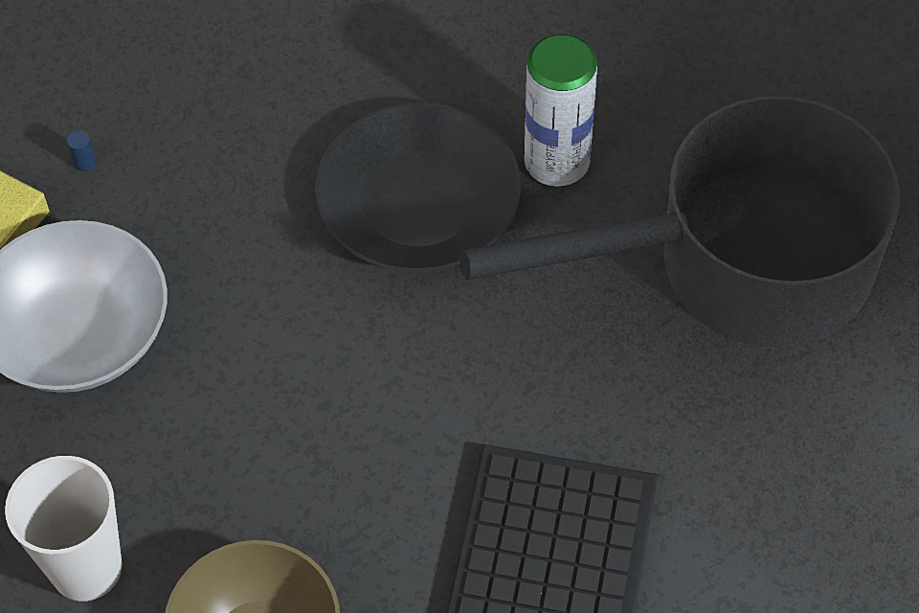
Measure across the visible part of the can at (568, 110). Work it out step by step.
Actual span: about 5.1 cm
Endpoints: (526, 109), (593, 111)
Span in pixels = sqrt((593 - 526)^2 + (111 - 109)^2) = 67 px
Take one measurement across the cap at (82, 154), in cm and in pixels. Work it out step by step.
Actual span: about 3.3 cm
Endpoints: (75, 131), (87, 170)
Span in pixels = sqrt((87 - 75)^2 + (170 - 131)^2) = 41 px
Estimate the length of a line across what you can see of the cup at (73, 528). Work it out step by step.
Actual span: about 7.0 cm
Endpoints: (15, 535), (116, 523)
Span in pixels = sqrt((116 - 15)^2 + (535 - 523)^2) = 102 px
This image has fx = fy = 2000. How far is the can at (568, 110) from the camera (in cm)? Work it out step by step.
Depth = focal length * actual span / span in pixels = 2000 * 5.1 / 67 = 152.2 cm
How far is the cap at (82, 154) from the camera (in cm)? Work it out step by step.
Depth = focal length * actual span / span in pixels = 2000 * 3.3 / 41 = 161.0 cm
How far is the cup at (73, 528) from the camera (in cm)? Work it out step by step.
Depth = focal length * actual span / span in pixels = 2000 * 7.0 / 102 = 137.3 cm
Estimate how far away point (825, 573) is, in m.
1.43
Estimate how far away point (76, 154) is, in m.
1.60
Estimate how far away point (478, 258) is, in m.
1.43
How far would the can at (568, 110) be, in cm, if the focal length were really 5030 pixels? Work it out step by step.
Depth = focal length * actual span / span in pixels = 5030 * 5.1 / 67 = 382.9 cm
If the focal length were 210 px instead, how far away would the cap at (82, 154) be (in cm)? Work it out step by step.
Depth = focal length * actual span / span in pixels = 210 * 3.3 / 41 = 16.9 cm
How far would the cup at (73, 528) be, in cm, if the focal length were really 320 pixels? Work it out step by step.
Depth = focal length * actual span / span in pixels = 320 * 7.0 / 102 = 22.0 cm
